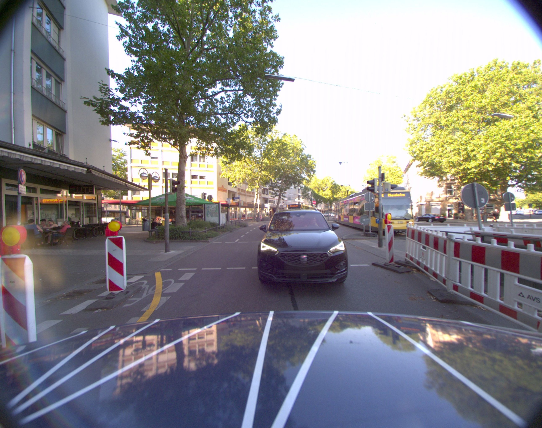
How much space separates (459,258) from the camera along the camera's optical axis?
3.02 metres

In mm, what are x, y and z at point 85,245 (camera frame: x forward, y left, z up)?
(9806, 9635, -1511)

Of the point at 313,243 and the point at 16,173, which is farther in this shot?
the point at 16,173

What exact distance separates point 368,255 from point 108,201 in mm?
31639

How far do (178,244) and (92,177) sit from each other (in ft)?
19.5

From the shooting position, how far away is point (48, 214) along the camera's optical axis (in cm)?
3640

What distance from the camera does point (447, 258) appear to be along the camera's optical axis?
3197 millimetres

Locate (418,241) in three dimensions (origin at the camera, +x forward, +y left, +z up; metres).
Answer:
(4.53, -3.47, -0.60)

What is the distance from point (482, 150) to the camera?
2173 cm

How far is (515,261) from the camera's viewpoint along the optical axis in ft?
7.55

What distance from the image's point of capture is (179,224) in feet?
38.6

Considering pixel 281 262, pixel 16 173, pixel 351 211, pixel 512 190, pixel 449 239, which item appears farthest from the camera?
pixel 512 190

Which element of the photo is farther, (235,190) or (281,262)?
(235,190)

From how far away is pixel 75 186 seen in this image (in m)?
11.7

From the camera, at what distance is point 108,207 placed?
24.5 metres

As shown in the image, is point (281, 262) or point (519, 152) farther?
point (519, 152)

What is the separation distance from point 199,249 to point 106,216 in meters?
23.5

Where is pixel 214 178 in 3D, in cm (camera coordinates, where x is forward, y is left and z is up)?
(3213, 975, 640)

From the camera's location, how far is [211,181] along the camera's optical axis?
105 feet

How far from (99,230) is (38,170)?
6798mm

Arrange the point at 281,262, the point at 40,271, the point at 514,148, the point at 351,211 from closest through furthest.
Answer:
the point at 281,262 → the point at 40,271 → the point at 351,211 → the point at 514,148

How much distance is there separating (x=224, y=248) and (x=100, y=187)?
11.8m

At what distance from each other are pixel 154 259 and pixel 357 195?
15.8 meters
